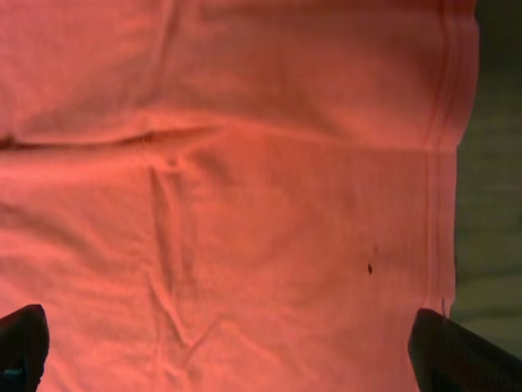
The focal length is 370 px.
Does the end effector need a leftward or rightward shift to align with the orange cloth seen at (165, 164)?
left
What advance is still needed to bring the fingertips level with the orange cloth? Roughly is fine. Spell it out.
fourteen centimetres
